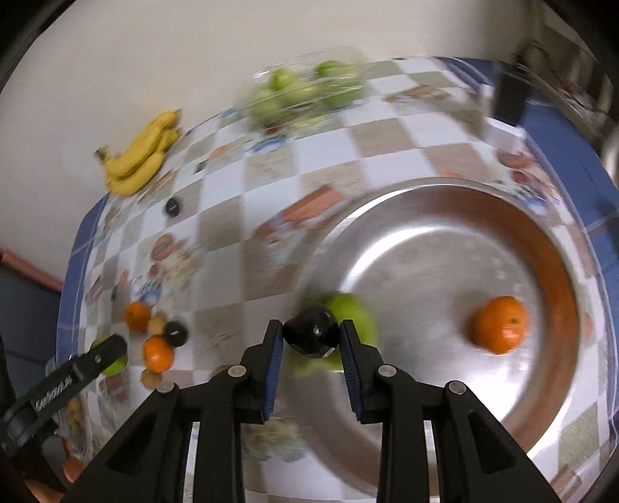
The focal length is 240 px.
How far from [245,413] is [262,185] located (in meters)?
0.230

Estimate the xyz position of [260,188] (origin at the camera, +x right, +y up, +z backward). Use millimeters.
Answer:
(-52, 85, -246)

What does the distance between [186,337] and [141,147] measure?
36.6cm

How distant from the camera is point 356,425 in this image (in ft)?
0.451

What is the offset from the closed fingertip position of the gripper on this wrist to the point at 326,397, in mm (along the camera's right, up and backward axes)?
(11, -54, -18)

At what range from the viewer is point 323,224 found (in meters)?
0.207

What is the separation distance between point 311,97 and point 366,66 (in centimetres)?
8.1

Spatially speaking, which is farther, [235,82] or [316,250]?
[235,82]

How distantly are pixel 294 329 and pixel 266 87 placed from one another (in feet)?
1.164

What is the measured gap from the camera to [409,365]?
0.147m

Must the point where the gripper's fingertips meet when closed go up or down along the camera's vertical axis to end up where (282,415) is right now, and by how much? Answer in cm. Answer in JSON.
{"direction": "down", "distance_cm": 8.1}

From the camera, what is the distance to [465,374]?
13.1cm

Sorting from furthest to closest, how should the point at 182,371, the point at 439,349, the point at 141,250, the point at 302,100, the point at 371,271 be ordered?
the point at 141,250 → the point at 302,100 → the point at 182,371 → the point at 371,271 → the point at 439,349

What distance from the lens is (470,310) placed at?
14.5 cm

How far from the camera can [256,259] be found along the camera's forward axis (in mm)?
216

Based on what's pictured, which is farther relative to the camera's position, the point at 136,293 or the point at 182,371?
the point at 136,293

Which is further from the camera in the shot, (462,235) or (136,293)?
(136,293)

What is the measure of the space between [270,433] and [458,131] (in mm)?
357

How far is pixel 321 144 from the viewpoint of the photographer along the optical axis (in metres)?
0.245

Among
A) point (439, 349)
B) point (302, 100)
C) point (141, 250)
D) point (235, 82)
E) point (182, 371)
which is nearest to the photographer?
point (439, 349)

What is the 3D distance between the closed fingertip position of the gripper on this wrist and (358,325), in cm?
3.2

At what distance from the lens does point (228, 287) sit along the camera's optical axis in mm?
217

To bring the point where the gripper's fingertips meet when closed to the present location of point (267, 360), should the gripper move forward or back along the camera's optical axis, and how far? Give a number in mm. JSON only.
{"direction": "back", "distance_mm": 42}

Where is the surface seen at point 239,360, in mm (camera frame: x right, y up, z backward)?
(-59, -81, -188)

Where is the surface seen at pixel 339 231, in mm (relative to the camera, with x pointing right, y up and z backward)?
(22, 24, -166)

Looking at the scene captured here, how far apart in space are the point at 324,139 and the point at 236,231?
146 millimetres

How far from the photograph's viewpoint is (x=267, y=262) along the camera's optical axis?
212 mm
